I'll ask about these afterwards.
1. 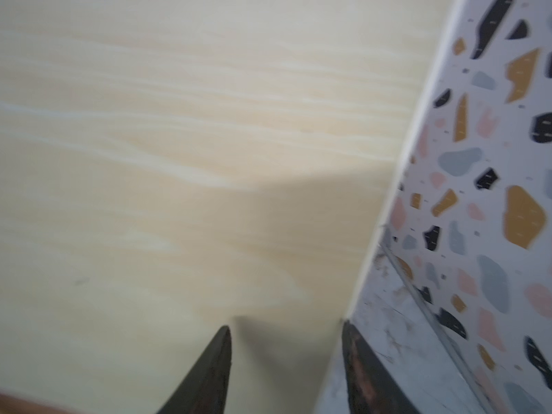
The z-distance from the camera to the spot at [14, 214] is 10.6cm.
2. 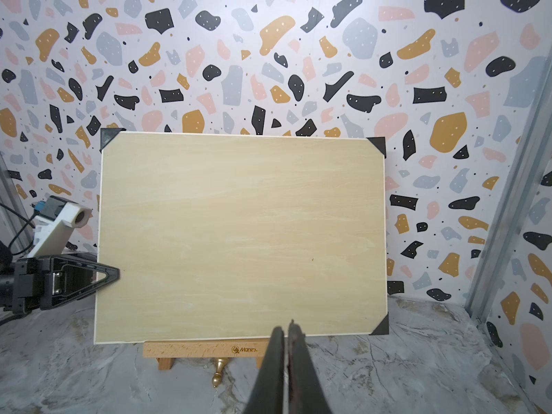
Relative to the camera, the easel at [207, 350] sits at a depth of 34.0cm.
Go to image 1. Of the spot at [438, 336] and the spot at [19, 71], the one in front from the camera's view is the spot at [19, 71].
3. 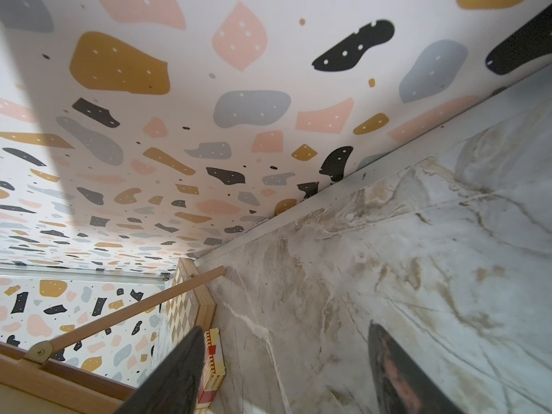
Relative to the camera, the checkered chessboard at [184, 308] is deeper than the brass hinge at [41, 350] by 18.2cm.
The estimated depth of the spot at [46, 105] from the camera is 17.9cm.
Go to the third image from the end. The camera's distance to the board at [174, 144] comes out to 9.4cm.
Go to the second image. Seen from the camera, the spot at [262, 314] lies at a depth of 33.8cm.
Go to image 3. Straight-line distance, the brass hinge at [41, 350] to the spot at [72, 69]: 27.8cm.
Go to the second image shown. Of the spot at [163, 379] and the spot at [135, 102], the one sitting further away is the spot at [135, 102].
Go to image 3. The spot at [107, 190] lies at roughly 30.2cm from the camera.
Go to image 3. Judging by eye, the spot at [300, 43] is 12.6cm from the camera.
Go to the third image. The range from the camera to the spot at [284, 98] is 16.0cm.
